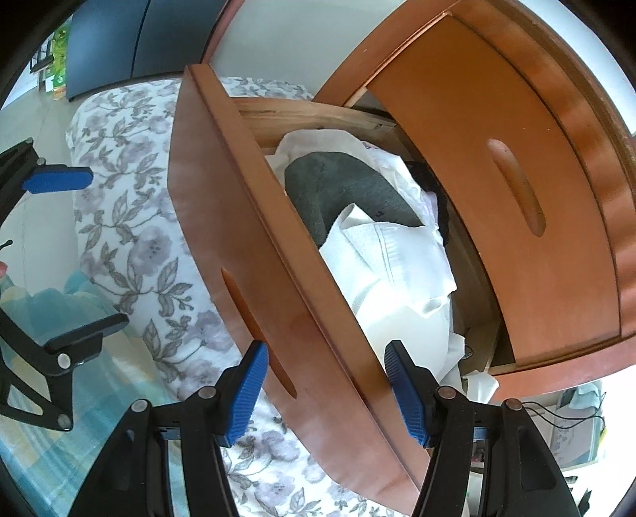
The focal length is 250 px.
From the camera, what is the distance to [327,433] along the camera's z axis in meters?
0.152

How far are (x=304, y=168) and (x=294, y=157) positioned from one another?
5.3 centimetres

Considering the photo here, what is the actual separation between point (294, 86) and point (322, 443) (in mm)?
938

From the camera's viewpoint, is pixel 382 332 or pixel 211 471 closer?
pixel 211 471

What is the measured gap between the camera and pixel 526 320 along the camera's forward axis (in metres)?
0.200

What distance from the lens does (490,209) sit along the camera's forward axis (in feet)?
0.646

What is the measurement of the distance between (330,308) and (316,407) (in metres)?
0.081

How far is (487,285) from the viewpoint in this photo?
324 millimetres

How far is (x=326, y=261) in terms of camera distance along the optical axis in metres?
0.174

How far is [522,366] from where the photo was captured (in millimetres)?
213

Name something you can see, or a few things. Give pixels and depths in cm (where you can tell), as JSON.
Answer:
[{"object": "chest", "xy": [557, 199]}, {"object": "drawer", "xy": [254, 223], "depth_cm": 10.7}, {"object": "dark grey garment", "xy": [350, 191], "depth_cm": 18.1}, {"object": "flowered bedspread", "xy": [131, 207], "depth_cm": 29.6}]

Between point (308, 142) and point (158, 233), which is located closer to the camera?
point (308, 142)

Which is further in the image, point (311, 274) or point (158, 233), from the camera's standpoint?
point (158, 233)

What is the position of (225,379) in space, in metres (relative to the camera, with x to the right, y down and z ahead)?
(-0.039, 0.040, 0.087)

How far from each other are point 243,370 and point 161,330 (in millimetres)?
267

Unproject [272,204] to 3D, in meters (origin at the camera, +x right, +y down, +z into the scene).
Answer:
(-0.022, -0.033, 0.104)

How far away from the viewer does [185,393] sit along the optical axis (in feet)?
0.878

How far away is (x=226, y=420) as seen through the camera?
67 millimetres
